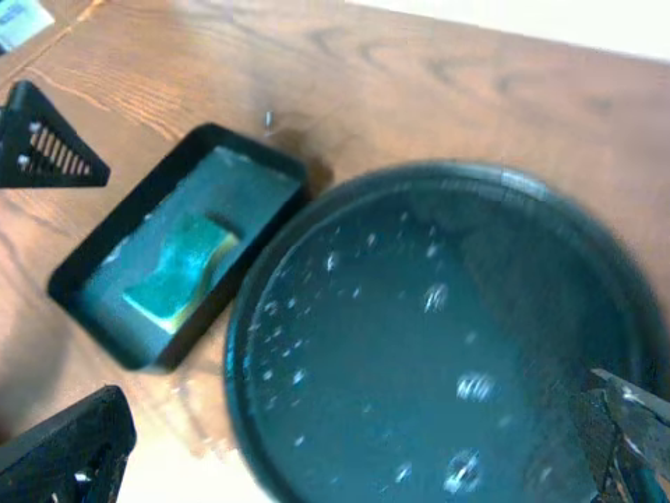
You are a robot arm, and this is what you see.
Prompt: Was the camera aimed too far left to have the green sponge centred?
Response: No.

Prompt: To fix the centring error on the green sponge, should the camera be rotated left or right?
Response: Left.

